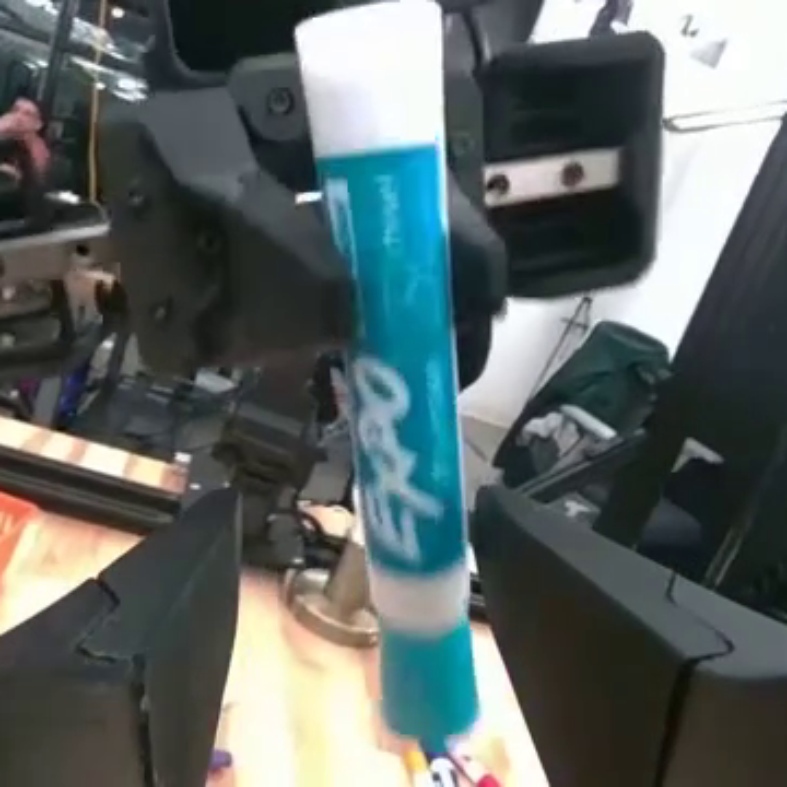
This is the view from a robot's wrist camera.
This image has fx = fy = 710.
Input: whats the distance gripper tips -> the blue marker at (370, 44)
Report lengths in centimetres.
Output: ~6.7 cm
